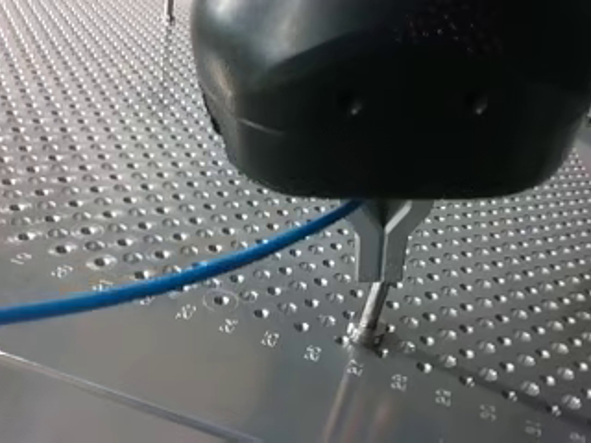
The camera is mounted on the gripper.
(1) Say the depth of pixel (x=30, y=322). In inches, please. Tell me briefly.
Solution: 9.2 in.
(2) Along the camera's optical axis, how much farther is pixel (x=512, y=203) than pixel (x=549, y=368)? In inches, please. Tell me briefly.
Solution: That's about 6.7 in.
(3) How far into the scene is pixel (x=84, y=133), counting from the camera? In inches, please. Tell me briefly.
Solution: I'd estimate 15.6 in.
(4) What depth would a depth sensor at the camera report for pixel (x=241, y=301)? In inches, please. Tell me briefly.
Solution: 10.6 in from the camera.
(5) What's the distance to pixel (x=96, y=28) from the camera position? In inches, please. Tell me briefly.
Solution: Roughly 24.7 in.
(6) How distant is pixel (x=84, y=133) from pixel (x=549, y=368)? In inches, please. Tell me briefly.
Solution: My estimate is 12.8 in.
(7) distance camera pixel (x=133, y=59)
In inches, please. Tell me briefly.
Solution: That's 22.1 in.
